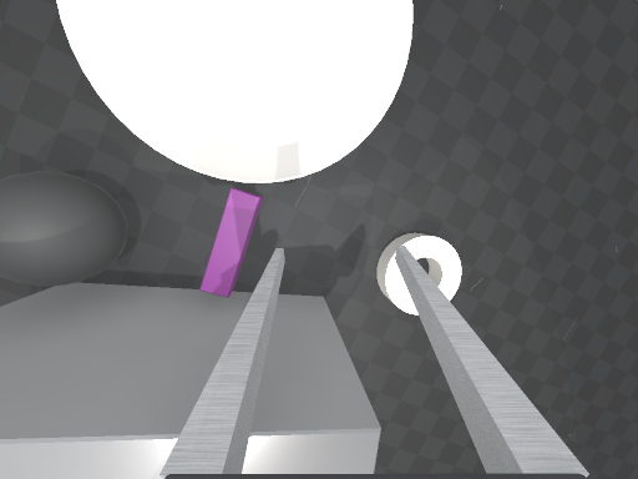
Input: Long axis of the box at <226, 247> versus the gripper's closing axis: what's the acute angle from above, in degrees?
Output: roughly 70 deg
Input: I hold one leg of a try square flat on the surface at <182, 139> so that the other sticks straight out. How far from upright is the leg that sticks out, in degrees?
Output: roughly 28 deg
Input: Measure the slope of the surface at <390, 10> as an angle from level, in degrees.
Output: roughly 29 deg
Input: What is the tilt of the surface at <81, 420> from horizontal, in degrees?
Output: roughly 90 deg
